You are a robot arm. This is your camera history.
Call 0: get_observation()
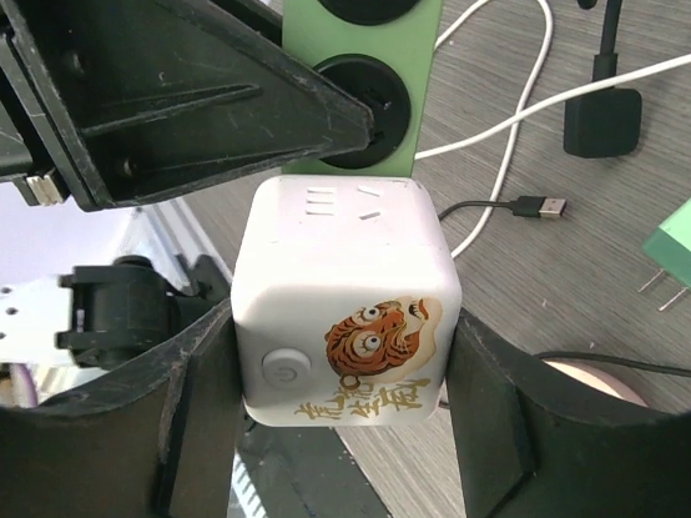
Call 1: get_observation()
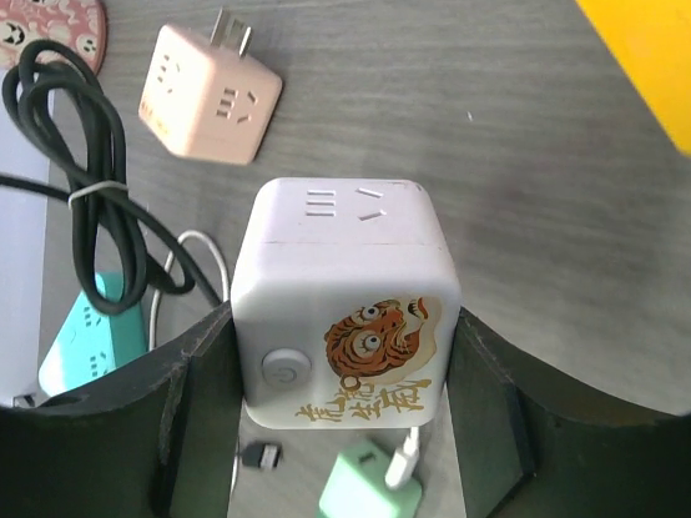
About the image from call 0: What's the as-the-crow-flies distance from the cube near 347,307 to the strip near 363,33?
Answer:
My estimate is 7.9 cm.
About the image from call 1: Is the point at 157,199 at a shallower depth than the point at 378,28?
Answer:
No
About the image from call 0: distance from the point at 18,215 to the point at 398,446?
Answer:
Approximately 55.7 cm.
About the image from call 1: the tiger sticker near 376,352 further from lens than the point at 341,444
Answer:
No
